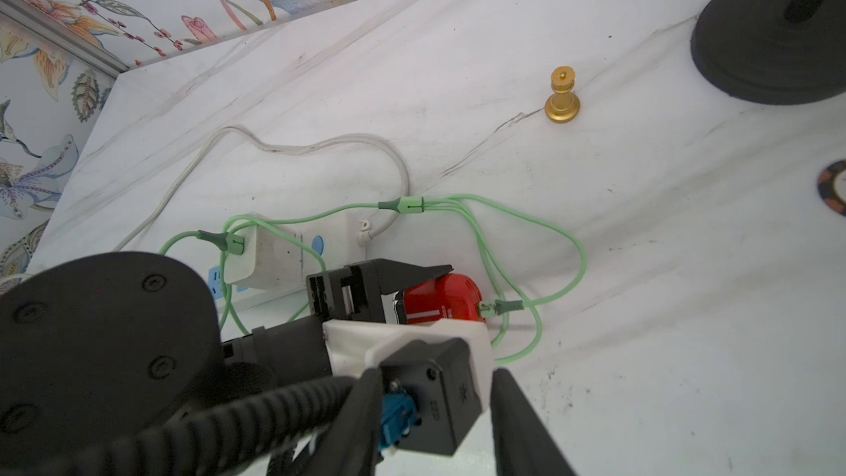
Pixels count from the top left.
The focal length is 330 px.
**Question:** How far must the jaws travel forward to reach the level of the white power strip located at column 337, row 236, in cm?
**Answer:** Approx. 19.9 centimetres

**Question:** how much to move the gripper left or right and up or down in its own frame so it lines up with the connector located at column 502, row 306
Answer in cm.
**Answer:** Right: 5.2 centimetres and down: 9.7 centimetres

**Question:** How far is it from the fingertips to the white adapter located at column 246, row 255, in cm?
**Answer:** Approx. 22.2 centimetres

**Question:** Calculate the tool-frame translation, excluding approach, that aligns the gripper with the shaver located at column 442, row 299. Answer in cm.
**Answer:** Right: 0.3 centimetres and down: 7.0 centimetres

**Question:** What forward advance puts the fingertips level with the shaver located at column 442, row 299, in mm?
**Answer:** Approx. 117 millimetres

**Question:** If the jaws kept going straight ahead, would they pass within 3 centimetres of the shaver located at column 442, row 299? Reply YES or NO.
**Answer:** NO

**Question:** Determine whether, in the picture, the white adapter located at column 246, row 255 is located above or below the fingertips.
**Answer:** Above

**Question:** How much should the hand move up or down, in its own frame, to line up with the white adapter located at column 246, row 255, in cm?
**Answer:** Down: 6.0 centimetres

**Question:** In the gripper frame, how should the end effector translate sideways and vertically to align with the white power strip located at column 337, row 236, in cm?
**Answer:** Left: 9.4 centimetres and down: 7.2 centimetres

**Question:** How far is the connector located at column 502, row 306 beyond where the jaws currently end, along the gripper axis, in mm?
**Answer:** Approx. 140 millimetres

